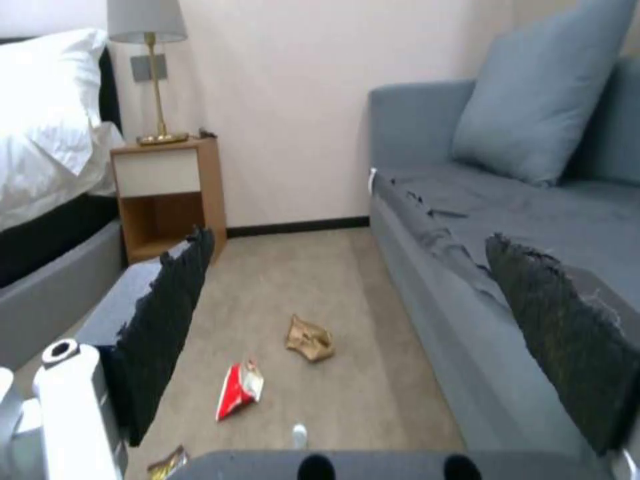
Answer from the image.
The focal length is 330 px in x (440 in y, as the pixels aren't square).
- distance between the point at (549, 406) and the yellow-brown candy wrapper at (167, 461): 71.6 cm
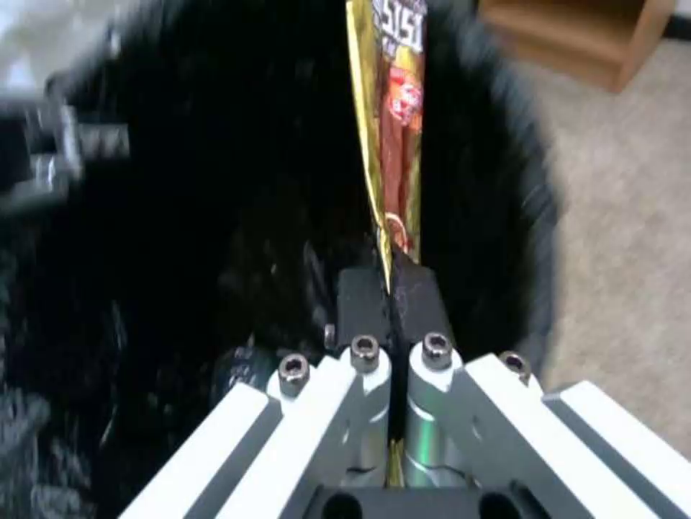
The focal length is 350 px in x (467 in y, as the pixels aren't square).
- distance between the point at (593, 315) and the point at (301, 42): 53.6 cm
